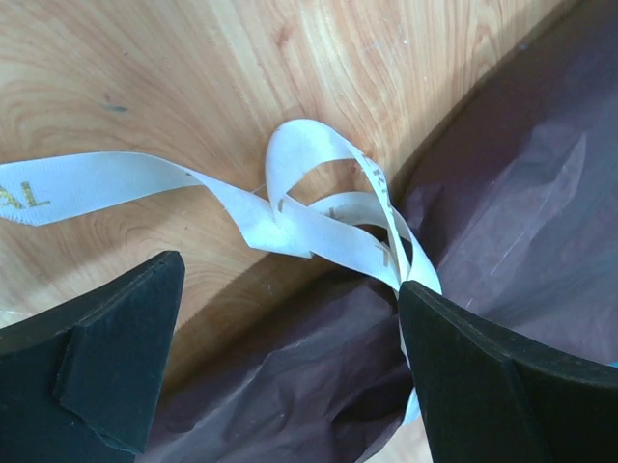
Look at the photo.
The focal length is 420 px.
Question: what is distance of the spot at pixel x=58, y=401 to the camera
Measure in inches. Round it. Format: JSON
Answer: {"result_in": 3}

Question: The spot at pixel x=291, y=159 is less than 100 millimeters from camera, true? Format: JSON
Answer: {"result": false}

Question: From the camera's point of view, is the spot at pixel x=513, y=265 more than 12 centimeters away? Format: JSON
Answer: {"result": true}

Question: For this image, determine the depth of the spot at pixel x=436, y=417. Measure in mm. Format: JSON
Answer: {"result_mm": 111}

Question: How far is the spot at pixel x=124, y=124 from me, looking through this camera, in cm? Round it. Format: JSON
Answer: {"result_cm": 14}

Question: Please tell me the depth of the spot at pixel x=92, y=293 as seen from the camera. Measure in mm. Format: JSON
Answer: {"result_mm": 109}

